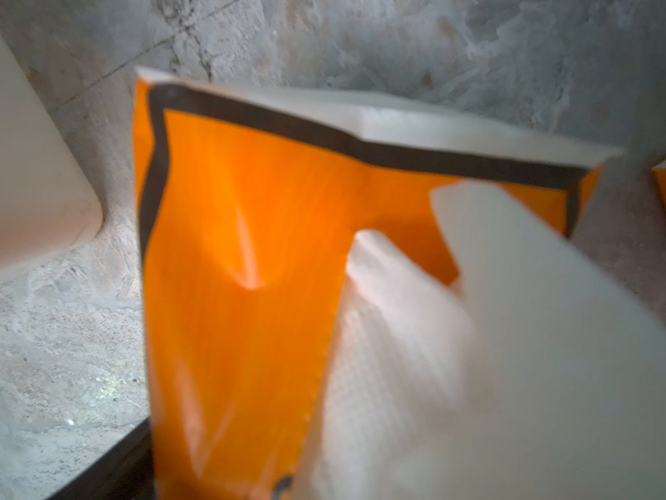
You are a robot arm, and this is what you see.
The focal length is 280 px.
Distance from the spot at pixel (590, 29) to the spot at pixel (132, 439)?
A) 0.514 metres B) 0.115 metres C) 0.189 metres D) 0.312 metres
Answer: C
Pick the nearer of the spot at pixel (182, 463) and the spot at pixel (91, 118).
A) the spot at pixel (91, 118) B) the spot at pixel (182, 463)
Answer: B
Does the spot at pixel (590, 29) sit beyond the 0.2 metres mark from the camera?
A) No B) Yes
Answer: A
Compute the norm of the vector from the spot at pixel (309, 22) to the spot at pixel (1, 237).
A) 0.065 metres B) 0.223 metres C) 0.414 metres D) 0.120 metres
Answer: D
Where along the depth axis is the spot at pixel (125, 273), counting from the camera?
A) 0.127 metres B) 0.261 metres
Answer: A
